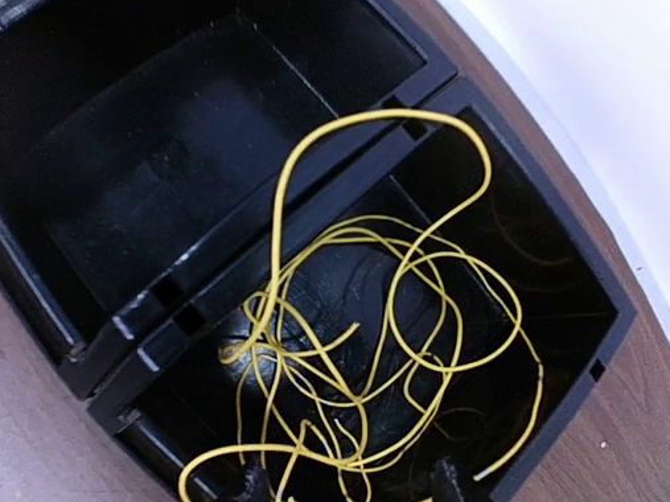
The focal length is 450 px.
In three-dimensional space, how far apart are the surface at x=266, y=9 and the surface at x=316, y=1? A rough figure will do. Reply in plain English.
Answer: distance from the surface at x=266, y=9 to the surface at x=316, y=1 is roughly 42 mm
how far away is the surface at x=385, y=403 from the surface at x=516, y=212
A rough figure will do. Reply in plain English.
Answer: Straight-line distance, the surface at x=516, y=212 to the surface at x=385, y=403: 104 mm.
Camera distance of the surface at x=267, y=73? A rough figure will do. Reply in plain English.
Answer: In camera coordinates, the surface at x=267, y=73 has a depth of 212 mm.
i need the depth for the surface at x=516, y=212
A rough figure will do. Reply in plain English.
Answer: The distance between the lens and the surface at x=516, y=212 is 165 mm.
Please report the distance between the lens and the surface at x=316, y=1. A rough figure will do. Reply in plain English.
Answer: In this image, the depth of the surface at x=316, y=1 is roughly 169 mm.
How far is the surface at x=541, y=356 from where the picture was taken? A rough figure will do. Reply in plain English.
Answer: From the lens, the surface at x=541, y=356 is about 169 mm away.
